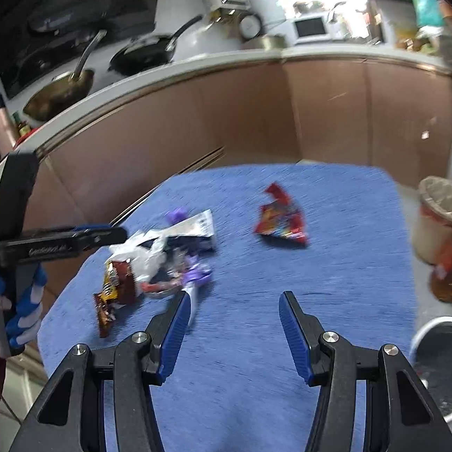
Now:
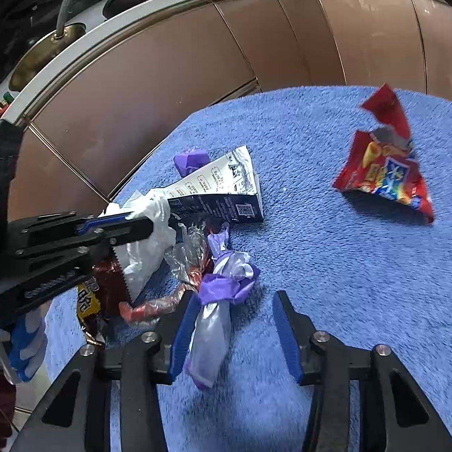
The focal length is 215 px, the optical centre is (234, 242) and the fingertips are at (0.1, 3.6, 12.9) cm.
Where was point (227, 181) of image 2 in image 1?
[197, 229]
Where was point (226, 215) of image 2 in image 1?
[195, 247]
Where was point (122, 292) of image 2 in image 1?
[132, 288]
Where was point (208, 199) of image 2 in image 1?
[186, 238]
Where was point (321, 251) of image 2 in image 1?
[244, 263]
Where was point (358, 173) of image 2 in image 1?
[264, 225]
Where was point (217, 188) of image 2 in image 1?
[191, 232]
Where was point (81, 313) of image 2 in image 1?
[104, 296]
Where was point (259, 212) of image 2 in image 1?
[214, 246]
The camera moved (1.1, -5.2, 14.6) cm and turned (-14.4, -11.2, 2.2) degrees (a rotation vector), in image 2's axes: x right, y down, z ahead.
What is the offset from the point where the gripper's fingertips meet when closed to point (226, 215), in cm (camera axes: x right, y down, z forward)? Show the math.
Match in image 1: (195, 247)
Lens distortion: small
Without the rotation = (195, 247) rotated by (14.4, 11.2, -2.2) degrees = (236, 193)
Disparity in y = 193 - 215 = -22 px
Pixels from centre = 193 - 242 = -49 px
Depth = (focal length × move down - pixels from centre × move ahead) / disparity = (215 × (-5.2) - (-49) × 14.6) / (-22) = (-1118 - (-715.4)) / (-22) = -402.6 / (-22) = 18.3 cm
Right of the camera = (x - centre x) × depth / focal length = (226 - 234) × 18.3 / 215 = -0.7 cm
Down from the camera = (y - centre y) × depth / focal length = (215 - 242) × 18.3 / 215 = -2.3 cm
Offset = (right, down, depth) - fingertips = (-0.7, -2.3, 18.3) - (0.1, 3.6, 12.9) = (-0.8, -5.9, 5.4) cm
Between the fingers? no
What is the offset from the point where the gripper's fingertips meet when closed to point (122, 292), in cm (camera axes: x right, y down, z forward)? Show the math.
Match in image 1: (132, 288)
Lens distortion: large, but it mostly cancels out here
Without the rotation = (132, 288) rotated by (14.4, 11.2, -2.2) degrees = (182, 235)
Disparity in x = 182 - 122 = 60 px
Pixels from centre = 182 - 234 = -52 px
Depth = (focal length × move right - pixels from centre × move ahead) / disparity = (215 × 1.1 - (-52) × 14.6) / 60 = (236.5 - (-759.2)) / 60 = 995.7 / 60 = 16.6 cm
Right of the camera ≈ -9.8 cm
Down from the camera ≈ 4.4 cm
Offset = (right, down, depth) - fingertips = (-9.8, 4.4, 16.6) - (0.1, 3.6, 12.9) = (-9.9, 0.8, 3.7) cm
Between the fingers? no
